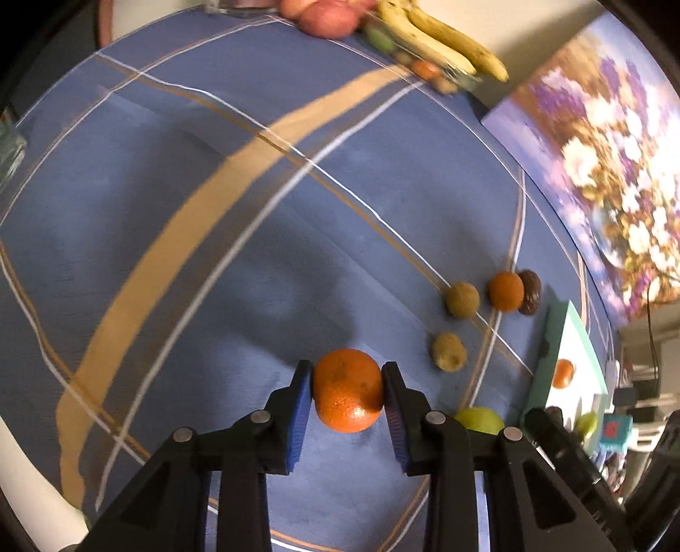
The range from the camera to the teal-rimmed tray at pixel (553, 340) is 21.1 centimeters.
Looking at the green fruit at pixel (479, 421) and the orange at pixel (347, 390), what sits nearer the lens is the orange.
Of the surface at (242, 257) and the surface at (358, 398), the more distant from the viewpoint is the surface at (242, 257).
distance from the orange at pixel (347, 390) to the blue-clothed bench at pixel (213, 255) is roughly 10.4 centimeters
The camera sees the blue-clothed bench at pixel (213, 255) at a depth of 13.5 centimeters.
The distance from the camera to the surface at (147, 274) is 11.9 centimeters.
